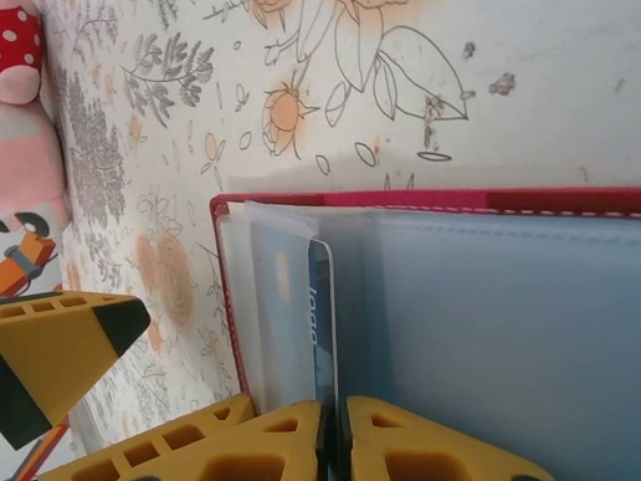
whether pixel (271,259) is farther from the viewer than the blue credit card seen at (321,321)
Yes.
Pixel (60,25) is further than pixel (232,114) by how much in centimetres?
19.7 centimetres.
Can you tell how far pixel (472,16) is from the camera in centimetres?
7.9 centimetres.
